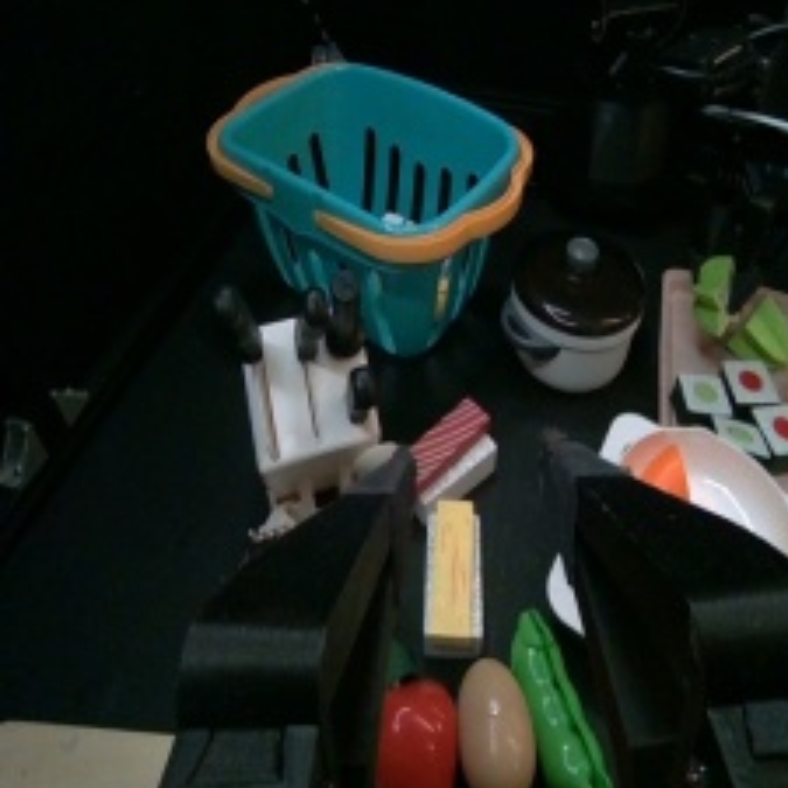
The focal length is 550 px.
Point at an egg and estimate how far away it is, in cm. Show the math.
Position in the image: (499, 733)
Edges: (460, 735), (534, 735)
Apparent size = 534 − 460 = 74 px
Real size ≈ 4.2 cm
Depth = focal length × real size / apparent size = 550 × 4.2 / 74 = 31.2 cm
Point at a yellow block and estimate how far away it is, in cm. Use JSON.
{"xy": [453, 576], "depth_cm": 37.8}
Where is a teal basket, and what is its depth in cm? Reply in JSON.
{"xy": [365, 173], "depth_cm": 64.9}
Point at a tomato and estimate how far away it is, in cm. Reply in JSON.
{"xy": [418, 754], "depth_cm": 29.6}
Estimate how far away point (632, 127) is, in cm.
60.3
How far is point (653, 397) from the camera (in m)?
0.52
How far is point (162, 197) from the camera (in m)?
0.58
